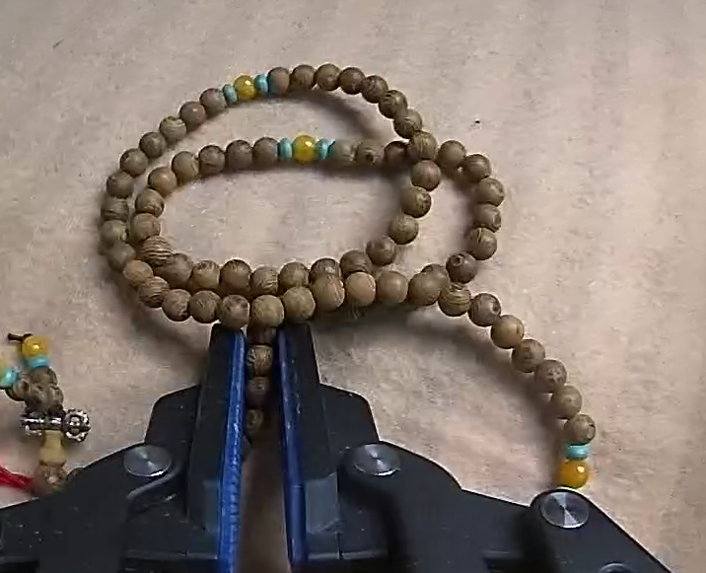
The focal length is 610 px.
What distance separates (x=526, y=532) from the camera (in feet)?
0.249

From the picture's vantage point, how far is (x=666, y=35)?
0.525ft

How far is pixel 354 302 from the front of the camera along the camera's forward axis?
0.404ft

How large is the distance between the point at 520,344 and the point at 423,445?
1.09 inches

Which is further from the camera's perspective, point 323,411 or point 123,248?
point 123,248

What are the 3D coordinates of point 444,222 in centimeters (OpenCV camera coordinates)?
(2.1, -1.4, 13.6)

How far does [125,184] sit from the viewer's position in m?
0.134

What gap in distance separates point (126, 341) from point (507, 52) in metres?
0.123

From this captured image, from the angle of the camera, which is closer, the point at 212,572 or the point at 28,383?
the point at 212,572

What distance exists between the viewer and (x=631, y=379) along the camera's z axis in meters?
0.123

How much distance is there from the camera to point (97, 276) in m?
0.129

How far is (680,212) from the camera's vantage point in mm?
137

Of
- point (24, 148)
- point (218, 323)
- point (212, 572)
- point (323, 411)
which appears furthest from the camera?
point (24, 148)

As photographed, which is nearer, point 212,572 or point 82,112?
point 212,572

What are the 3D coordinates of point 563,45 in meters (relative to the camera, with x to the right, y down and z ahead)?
(0.062, -0.066, 0.157)

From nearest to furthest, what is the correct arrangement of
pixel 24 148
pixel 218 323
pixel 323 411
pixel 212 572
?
pixel 212 572 → pixel 323 411 → pixel 218 323 → pixel 24 148

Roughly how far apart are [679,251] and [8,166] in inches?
6.79

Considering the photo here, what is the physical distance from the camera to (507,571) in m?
0.073

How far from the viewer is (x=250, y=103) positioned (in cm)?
14.7

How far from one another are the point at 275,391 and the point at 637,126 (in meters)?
0.114

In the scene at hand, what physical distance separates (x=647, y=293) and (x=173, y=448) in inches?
4.18

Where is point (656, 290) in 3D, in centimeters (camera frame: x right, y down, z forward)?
(7.1, 0.3, 13.0)

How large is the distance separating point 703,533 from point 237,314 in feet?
0.370
